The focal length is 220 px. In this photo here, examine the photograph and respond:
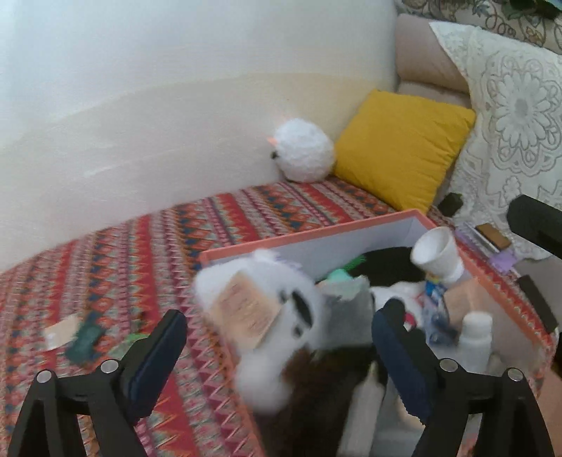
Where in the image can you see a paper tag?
(61,330)

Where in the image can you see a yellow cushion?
(400, 148)

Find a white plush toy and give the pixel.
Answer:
(312, 335)

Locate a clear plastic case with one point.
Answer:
(348, 306)

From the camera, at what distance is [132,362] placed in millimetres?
62

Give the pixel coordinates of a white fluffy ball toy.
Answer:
(304, 155)

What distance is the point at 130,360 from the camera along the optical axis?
6.4 cm

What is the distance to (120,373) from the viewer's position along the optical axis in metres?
0.06

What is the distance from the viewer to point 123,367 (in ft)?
0.19

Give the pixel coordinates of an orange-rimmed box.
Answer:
[316, 235]
